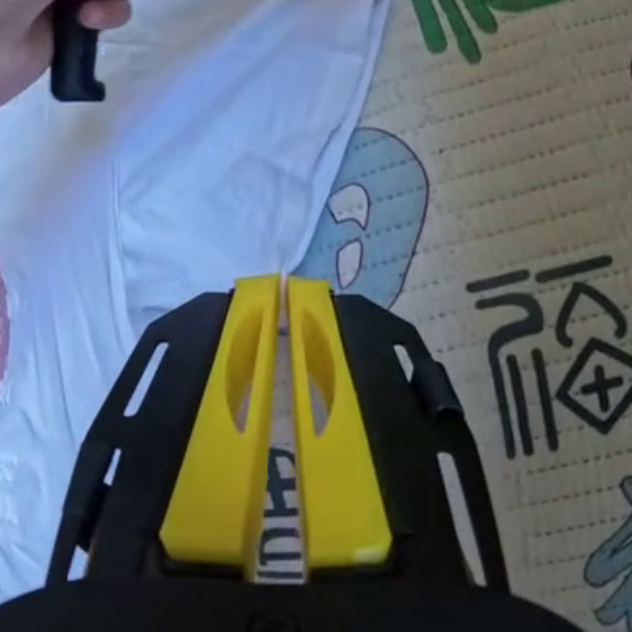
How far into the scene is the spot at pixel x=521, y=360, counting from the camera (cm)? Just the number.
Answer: 14.3
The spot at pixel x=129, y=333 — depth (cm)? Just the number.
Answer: 20.3
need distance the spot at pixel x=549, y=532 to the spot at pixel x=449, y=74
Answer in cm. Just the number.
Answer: 17.5
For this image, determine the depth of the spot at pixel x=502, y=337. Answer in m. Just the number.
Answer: 0.145
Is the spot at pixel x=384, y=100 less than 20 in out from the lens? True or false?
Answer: true
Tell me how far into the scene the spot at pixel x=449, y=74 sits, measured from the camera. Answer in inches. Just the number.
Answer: 6.1
